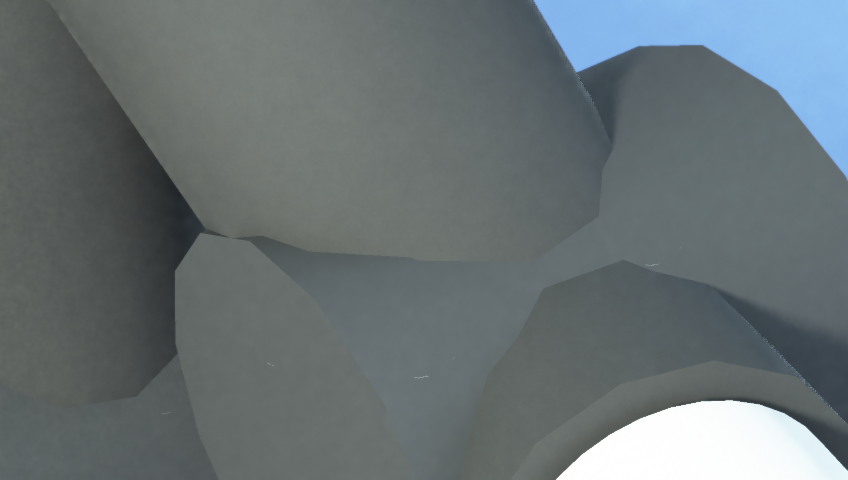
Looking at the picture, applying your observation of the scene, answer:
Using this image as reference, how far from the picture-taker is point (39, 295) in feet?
1.479

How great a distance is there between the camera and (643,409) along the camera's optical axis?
1.197 feet

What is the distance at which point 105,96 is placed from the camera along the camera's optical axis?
425mm

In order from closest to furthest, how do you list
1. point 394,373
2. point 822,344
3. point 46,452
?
point 394,373 < point 822,344 < point 46,452

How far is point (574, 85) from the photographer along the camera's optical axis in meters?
0.408

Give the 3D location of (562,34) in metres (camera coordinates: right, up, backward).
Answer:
(0.178, 0.263, -2.736)

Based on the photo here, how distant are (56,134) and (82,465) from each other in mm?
87

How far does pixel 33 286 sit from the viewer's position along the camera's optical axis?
449 millimetres

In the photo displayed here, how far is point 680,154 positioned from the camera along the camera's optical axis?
41.3cm

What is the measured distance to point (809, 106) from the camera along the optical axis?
258.0cm

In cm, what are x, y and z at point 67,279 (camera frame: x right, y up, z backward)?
(-7.5, -0.8, -45.1)

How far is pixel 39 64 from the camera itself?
0.413m

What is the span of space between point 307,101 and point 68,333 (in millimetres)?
111

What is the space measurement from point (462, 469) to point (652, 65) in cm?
10.6

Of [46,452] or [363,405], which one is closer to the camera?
[363,405]

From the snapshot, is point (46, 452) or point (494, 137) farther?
point (46, 452)

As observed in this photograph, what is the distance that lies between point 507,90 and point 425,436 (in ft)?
0.215

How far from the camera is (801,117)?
256.2cm

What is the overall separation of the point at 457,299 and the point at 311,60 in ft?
0.167

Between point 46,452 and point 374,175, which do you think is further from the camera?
point 46,452

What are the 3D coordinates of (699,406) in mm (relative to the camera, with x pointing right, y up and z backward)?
(47, -28, -363)

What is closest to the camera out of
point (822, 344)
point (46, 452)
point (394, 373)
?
point (394, 373)

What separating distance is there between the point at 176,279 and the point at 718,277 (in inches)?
4.36
